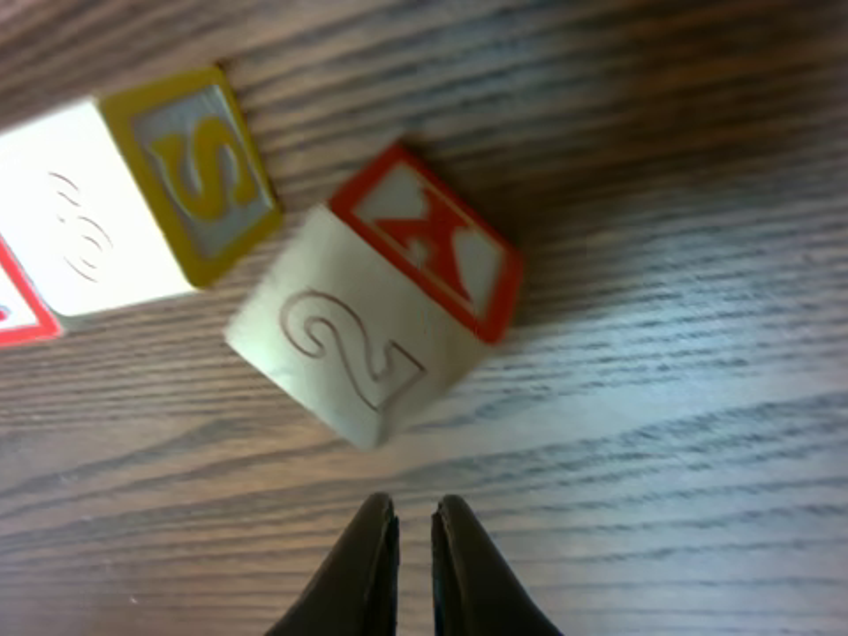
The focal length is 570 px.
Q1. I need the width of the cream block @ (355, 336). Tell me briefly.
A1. The physical width of the cream block @ (355, 336) comes out to 4.1 centimetres.

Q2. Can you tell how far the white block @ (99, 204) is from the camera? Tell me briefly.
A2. The range from the camera to the white block @ (99, 204) is 8.0 centimetres.

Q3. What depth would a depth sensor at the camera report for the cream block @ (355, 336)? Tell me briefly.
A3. The z-distance from the camera to the cream block @ (355, 336) is 7.8 centimetres.

